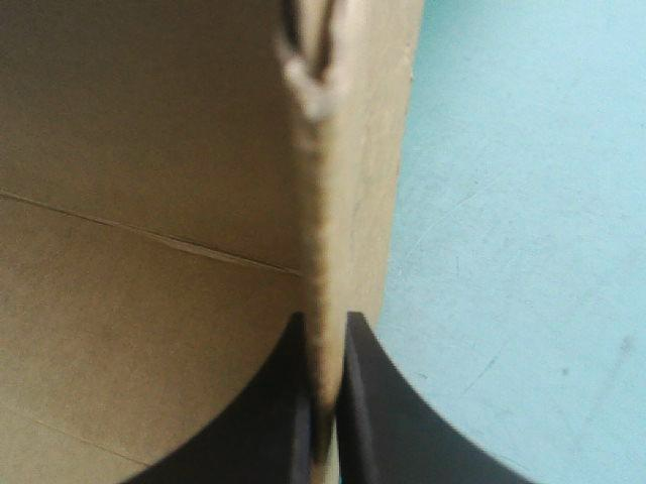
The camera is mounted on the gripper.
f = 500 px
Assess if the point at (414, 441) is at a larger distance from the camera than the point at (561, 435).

No

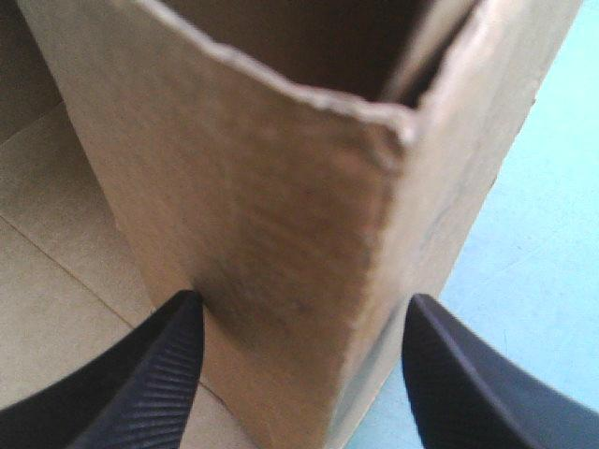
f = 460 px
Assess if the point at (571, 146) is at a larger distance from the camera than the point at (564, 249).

Yes

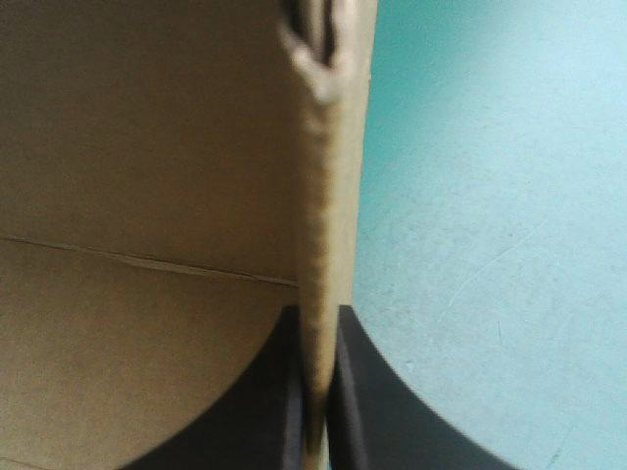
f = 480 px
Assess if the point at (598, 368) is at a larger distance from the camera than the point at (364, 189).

No

